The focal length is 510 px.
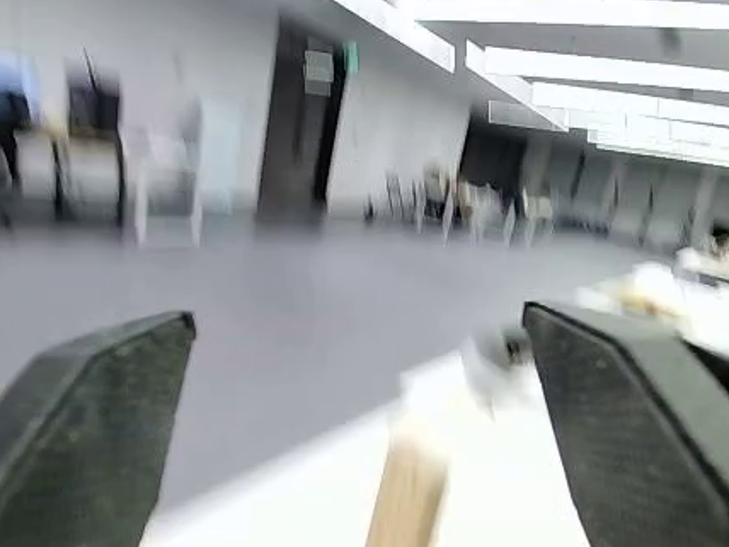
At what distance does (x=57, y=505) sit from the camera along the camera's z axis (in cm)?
5.6

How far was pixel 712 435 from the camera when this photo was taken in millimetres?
59

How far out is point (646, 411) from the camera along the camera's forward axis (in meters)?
0.064

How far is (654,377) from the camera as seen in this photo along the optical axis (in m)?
0.066

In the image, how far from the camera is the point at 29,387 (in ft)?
0.202

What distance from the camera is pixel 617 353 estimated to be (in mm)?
70

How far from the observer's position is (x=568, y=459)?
0.275 ft

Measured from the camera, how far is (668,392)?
0.209ft

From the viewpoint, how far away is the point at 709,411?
6.3cm
